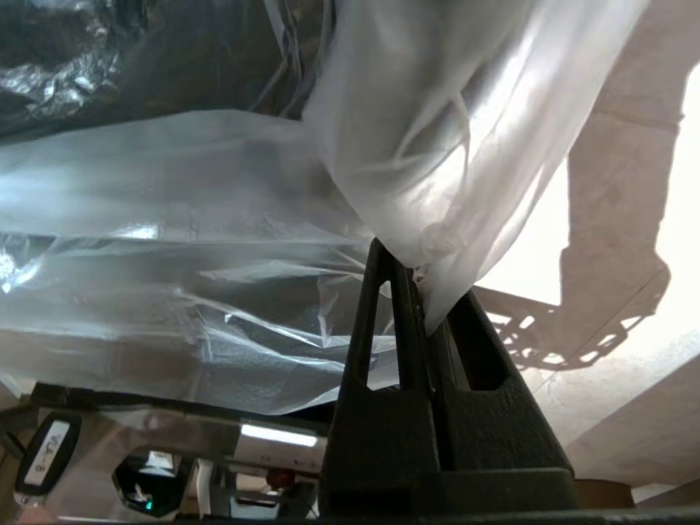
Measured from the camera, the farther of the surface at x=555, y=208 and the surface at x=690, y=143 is the surface at x=555, y=208.
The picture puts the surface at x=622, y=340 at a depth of 0.655 metres.
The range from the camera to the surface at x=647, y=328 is 0.627 metres.
